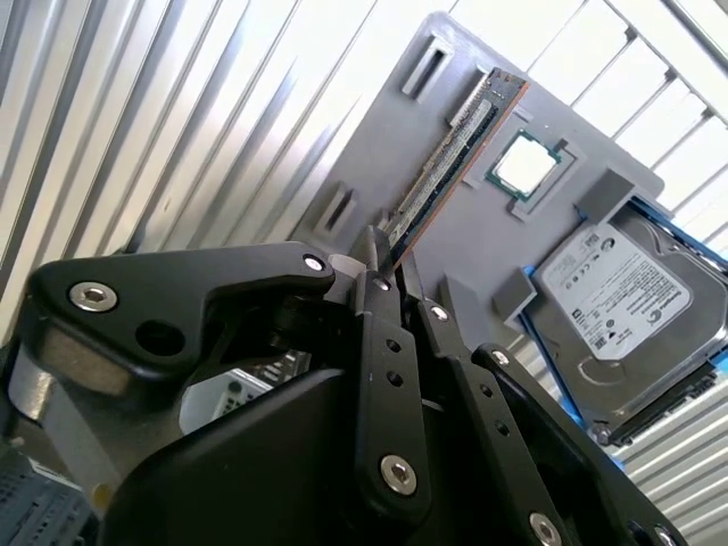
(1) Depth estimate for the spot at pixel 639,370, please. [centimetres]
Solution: It's about 22.9 centimetres away.
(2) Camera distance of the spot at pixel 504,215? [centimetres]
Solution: It's 32.8 centimetres away.
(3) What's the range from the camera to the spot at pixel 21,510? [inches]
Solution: Its depth is about 20.4 inches.
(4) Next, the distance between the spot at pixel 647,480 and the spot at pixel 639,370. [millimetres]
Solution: About 337 millimetres.
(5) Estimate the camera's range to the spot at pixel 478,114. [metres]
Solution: That's 0.128 metres.
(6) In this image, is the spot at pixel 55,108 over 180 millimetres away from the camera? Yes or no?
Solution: yes
